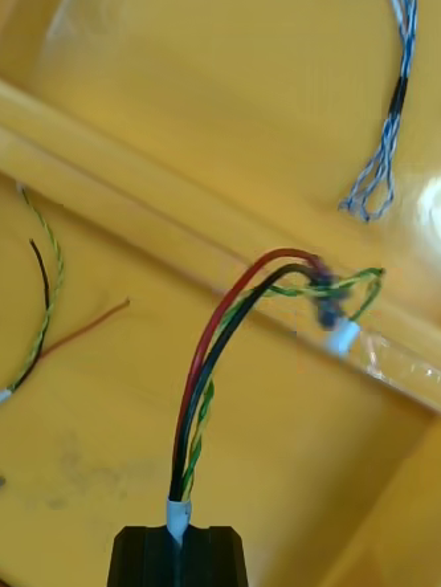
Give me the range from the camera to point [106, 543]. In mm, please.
301 mm
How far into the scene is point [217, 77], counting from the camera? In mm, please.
259 mm
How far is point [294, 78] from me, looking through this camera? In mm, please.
262 mm
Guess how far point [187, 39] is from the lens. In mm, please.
255 mm
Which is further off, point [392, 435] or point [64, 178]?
point [392, 435]
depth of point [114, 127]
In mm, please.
260 mm
